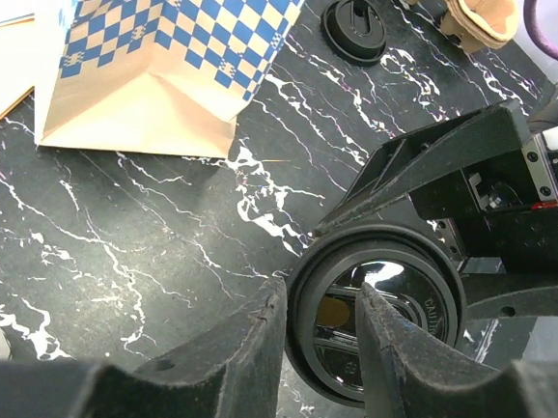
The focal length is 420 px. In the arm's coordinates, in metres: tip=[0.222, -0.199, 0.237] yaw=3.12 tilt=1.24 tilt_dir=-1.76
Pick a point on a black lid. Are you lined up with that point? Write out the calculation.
Black lid: pixel (354, 33)
Where the gripper would land if lowered straight down: (202, 335)
Gap right in the image ≈ 0.135 m
Gap up in the image ≈ 0.347 m
Image right, in the arm's axes = (cos(yaw), sin(yaw)) = (cos(3.12), sin(3.12)) = (-1.000, 0.022)
Image up, in the arm's axes = (-sin(yaw), cos(yaw)) = (-0.022, -1.000)
Move = gap right × image right + gap up × image up = 0.135 × (-1.000, 0.022) + 0.347 × (-0.022, -1.000) = (-0.143, -0.344) m
New position = tip + move = (0.222, -0.199) + (-0.143, -0.344) = (0.079, -0.543) m
Length of the move = √((-0.143)² + (-0.344)²) = 0.373 m
Lined up (within 0.02 m)? 0.373 ≥ 0.02, so no
